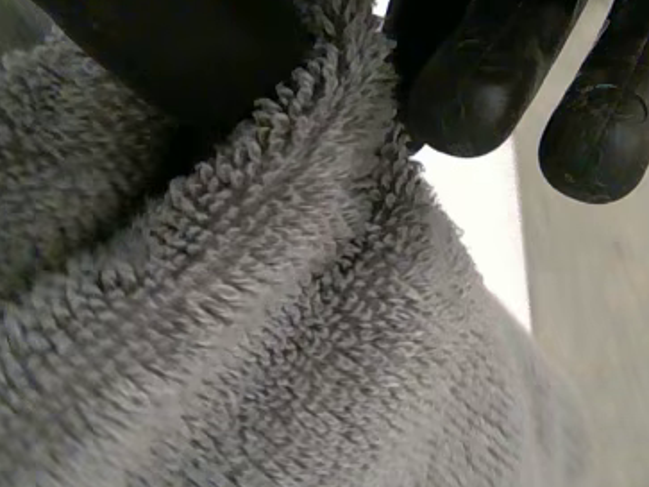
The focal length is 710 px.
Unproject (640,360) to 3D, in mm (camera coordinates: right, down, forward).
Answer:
(304, 113, 663)

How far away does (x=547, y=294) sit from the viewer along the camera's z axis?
0.74 m

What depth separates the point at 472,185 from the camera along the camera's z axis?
0.66m

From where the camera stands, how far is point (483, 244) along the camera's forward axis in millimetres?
652

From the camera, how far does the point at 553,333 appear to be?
721 millimetres

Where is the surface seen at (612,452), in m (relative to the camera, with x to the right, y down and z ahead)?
(0.268, 0.194, 0.646)

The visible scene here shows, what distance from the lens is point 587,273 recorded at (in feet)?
2.38

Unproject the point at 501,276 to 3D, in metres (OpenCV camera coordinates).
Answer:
(0.172, 0.032, 0.676)

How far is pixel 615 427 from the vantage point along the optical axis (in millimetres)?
653

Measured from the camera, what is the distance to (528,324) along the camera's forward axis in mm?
724

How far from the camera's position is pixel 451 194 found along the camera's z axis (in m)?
0.60

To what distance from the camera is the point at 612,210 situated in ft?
2.42
